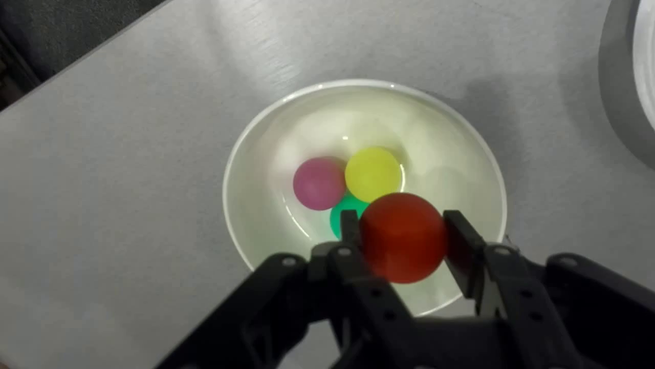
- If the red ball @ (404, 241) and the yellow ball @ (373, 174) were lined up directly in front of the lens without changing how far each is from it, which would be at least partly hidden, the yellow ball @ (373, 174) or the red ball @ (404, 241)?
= the yellow ball
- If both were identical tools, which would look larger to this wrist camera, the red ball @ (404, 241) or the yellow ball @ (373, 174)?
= the red ball
